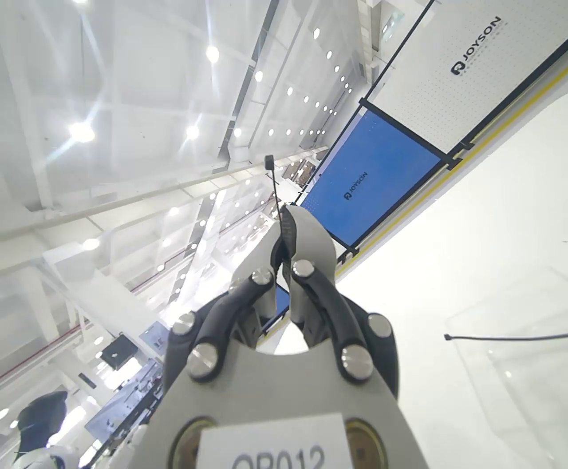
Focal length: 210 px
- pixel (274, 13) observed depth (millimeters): 6691
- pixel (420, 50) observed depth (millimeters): 1513
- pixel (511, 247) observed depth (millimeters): 243
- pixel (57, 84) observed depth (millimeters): 4149
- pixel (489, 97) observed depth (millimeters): 1477
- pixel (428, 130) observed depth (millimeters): 1806
